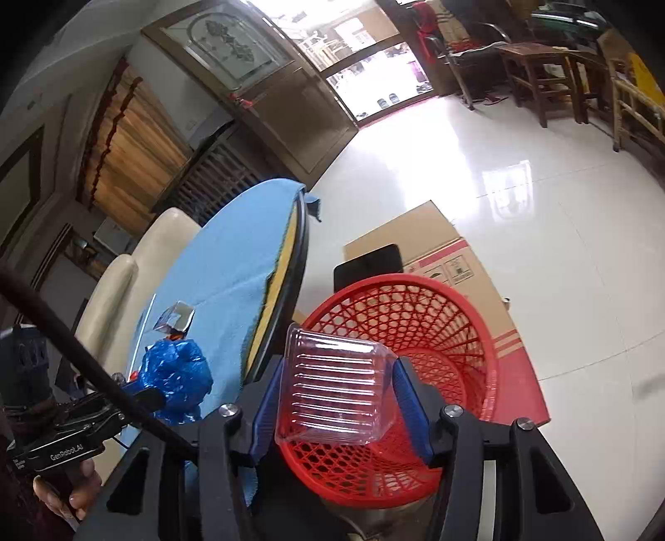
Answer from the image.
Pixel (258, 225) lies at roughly 465 millimetres from the camera.
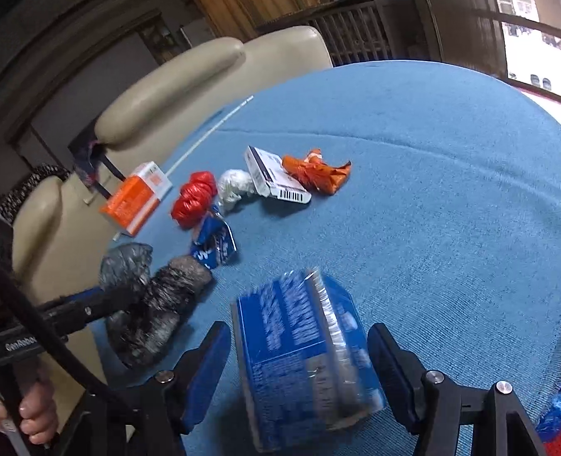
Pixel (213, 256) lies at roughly 264 millimetres from the camera.
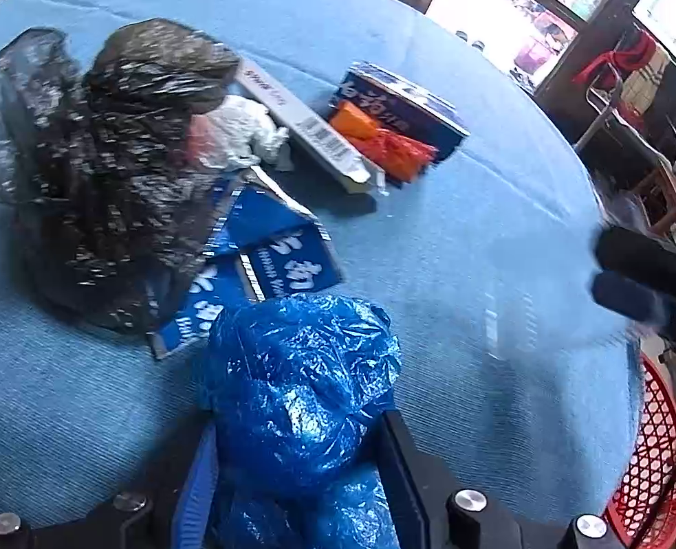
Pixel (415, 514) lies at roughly 74 millimetres from the camera.
